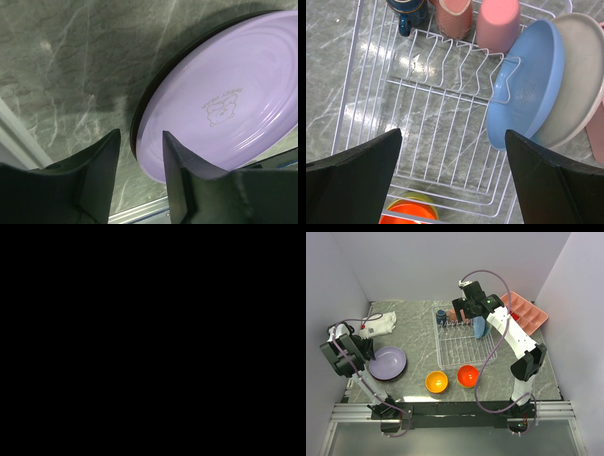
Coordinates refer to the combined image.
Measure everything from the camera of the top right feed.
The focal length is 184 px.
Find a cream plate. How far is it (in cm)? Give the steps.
Position in the image: (580, 84)
Edge pixels: (562, 144), (585, 15)
Span in the image = √((585 − 562)² + (144 − 15)²) = 131 px
Physical span ≈ 16.3 cm
Distance = focal length × physical span / span in the image = 184 × 16.3 / 131 = 22.9 cm
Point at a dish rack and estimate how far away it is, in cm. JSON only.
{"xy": [422, 116], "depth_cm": 39.9}
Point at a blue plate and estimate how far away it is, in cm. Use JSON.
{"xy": [524, 88], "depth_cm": 28.6}
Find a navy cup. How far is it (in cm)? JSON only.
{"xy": [406, 11], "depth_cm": 29.0}
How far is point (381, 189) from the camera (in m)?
0.113
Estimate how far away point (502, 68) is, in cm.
36.3
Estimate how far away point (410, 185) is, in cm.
41.6
